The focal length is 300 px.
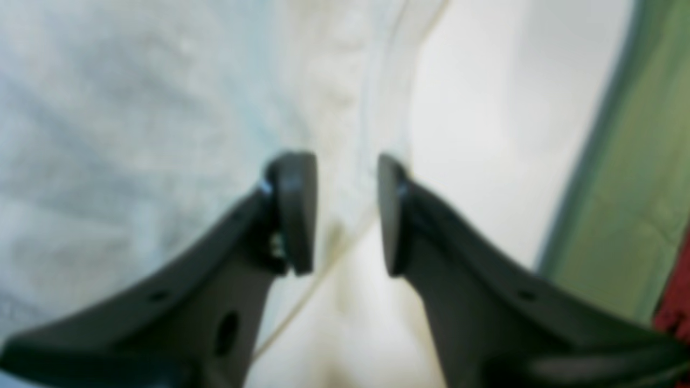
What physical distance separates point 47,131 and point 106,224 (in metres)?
0.046

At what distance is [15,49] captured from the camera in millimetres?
116

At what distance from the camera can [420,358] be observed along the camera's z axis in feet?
0.686

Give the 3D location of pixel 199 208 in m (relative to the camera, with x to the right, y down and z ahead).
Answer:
(-0.072, 0.007, 0.146)

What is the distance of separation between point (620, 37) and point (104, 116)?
0.337m

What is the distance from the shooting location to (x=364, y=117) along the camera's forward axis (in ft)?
0.544

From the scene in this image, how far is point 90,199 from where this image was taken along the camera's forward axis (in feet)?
0.434

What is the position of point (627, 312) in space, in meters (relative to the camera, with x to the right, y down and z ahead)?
(0.266, 0.111, 0.274)

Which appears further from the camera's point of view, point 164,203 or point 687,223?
point 687,223

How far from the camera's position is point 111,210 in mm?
135

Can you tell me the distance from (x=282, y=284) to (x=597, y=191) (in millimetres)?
249

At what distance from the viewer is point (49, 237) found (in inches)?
5.08

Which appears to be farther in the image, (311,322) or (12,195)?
(311,322)

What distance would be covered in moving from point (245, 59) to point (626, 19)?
0.279 metres

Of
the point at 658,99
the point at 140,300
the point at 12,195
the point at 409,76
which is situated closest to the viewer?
the point at 140,300

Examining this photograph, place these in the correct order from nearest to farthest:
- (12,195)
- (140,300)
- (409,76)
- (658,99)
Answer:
(140,300), (12,195), (409,76), (658,99)

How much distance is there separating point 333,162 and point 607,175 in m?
0.225

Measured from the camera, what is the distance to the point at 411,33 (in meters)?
0.168

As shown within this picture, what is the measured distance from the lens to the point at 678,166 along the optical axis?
0.259 metres

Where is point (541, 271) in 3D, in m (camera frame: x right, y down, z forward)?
(0.151, 0.059, 0.227)

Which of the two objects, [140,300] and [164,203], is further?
[164,203]

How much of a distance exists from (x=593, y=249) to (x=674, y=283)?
145mm

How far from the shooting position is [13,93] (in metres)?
0.118
